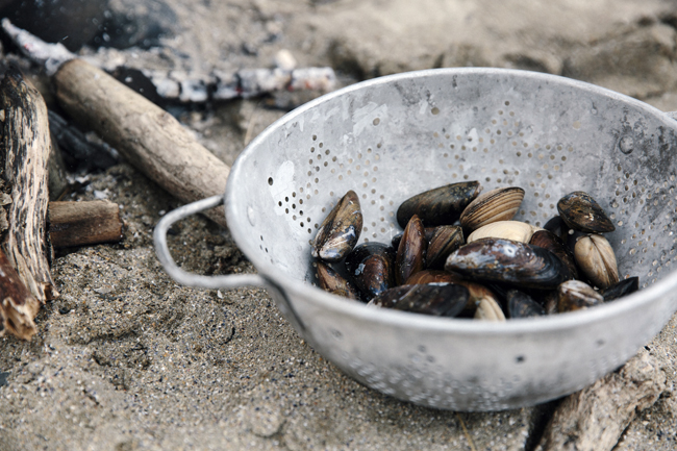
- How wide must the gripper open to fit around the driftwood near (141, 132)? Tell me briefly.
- The true width of the driftwood near (141, 132) is 4.5 centimetres.
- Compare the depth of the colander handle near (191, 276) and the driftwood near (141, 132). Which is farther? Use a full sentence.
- Measured from the camera, the farther of the colander handle near (191, 276) and the driftwood near (141, 132) is the driftwood.
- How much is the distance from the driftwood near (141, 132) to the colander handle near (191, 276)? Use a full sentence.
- The vector from the driftwood near (141, 132) to the colander handle near (191, 276) has a length of 22.4 centimetres.
